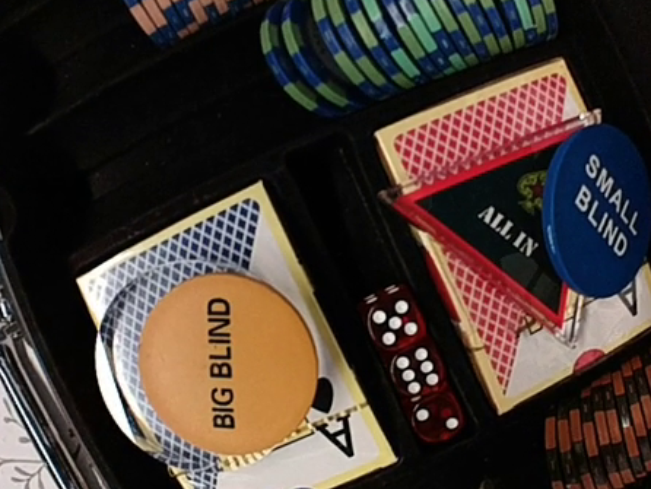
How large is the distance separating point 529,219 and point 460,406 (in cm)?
5.9

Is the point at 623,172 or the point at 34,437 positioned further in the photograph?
the point at 34,437

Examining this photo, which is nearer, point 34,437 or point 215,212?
point 215,212

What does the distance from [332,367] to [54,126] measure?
114mm

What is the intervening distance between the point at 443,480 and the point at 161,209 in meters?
0.119

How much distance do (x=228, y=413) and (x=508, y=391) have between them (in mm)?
80

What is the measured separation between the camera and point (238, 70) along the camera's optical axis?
14.8 cm

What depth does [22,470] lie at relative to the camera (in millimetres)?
165

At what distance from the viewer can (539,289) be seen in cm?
12.9

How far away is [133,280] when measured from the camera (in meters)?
0.134

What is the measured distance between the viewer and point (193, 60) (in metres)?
0.145

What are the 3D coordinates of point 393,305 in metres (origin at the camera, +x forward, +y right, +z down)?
(0.141, 0.019, 0.018)

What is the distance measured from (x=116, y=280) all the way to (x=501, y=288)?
110 mm

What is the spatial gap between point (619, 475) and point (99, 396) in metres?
0.155

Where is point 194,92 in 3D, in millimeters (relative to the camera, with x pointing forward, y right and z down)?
(150, -42, -48)

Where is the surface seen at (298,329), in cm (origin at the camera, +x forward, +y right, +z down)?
(12.3, -0.7, 2.1)

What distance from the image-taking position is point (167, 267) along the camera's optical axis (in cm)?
13.5

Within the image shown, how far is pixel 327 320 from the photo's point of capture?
0.447 ft

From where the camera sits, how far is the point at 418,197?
0.130m

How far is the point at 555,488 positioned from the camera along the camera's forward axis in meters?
0.119
